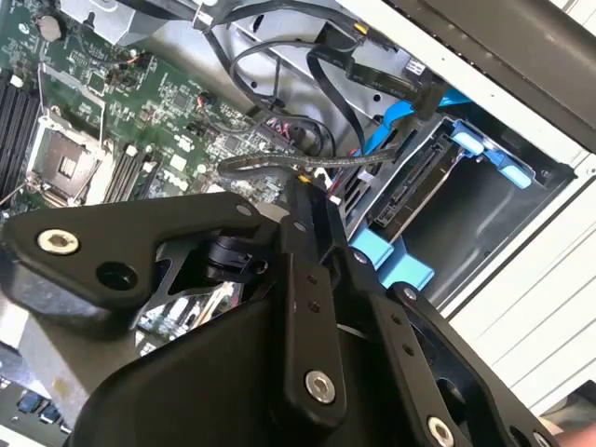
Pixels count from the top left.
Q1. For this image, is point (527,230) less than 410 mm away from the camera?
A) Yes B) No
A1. A) Yes

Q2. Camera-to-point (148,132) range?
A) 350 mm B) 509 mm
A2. A) 350 mm

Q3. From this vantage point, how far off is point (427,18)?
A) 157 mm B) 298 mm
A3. A) 157 mm

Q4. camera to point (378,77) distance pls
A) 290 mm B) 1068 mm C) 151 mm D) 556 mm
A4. C) 151 mm

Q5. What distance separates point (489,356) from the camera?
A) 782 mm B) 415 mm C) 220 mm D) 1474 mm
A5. B) 415 mm

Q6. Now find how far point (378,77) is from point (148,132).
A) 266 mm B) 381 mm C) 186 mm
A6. A) 266 mm

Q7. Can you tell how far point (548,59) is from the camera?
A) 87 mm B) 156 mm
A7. B) 156 mm

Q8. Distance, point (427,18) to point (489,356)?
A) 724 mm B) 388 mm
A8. B) 388 mm

